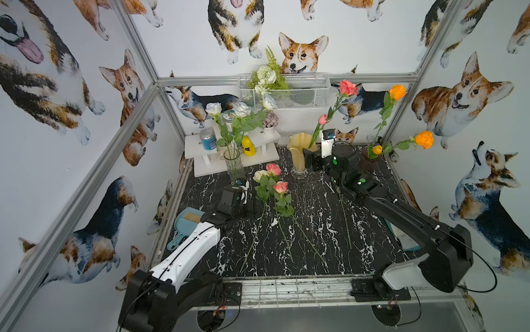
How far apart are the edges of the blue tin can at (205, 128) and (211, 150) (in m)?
0.110
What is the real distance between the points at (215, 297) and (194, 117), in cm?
85.2
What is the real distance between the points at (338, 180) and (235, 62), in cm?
67.9
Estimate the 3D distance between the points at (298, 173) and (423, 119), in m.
0.637
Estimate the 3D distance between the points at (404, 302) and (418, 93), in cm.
89.5
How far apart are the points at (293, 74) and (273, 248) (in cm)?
77.9
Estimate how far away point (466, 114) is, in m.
0.743
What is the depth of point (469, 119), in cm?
73.3
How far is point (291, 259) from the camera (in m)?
0.826
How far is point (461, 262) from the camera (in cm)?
45.2
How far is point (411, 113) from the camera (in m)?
1.027
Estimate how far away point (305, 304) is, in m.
0.731
